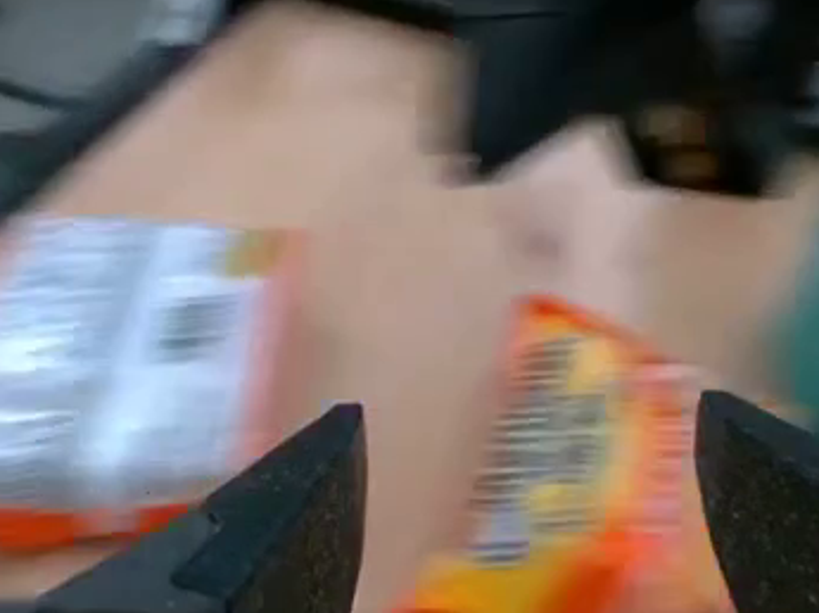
The approach depth from the fingertips to the packet at (592, 509) is about 10.2 cm.
Lining my fingers up with the packet at (592, 509) takes a sideways move of 3.2 cm right.
